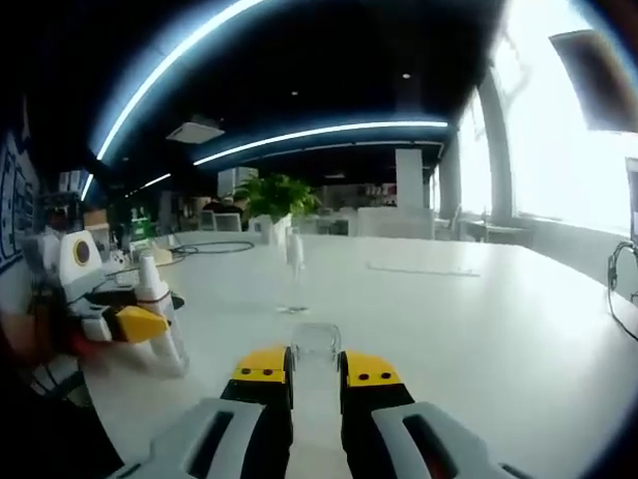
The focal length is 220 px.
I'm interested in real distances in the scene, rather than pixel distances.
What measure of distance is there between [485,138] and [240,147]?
14.598 feet

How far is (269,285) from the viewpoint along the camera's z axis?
422 millimetres

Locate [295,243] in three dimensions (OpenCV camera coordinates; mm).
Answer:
(-32, 5, 304)

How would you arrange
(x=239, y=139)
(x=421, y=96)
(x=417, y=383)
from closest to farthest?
(x=417, y=383)
(x=421, y=96)
(x=239, y=139)

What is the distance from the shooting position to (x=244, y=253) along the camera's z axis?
765 mm

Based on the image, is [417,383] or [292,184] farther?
[292,184]

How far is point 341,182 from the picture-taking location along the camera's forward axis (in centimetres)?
535.6

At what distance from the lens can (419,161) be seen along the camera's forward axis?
468.5 centimetres

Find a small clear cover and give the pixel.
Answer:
(315, 342)

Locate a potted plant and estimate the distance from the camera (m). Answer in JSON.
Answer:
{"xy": [273, 195], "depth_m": 0.884}

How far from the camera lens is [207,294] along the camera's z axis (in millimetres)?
362

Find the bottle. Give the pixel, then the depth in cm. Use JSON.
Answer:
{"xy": [155, 306], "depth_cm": 13.6}

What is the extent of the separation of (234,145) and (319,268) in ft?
15.103

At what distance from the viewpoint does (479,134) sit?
7.362 ft

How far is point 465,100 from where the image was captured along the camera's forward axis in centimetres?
238.8

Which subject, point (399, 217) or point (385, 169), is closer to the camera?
point (399, 217)

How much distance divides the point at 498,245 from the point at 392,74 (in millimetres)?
2587

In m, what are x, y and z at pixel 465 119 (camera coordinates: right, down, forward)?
(2.425, -2.037, 2.676)

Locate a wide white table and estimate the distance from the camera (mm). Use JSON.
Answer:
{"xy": [481, 332], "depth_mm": 203}

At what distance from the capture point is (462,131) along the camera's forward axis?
293.8 centimetres

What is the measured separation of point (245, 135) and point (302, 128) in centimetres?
114.9
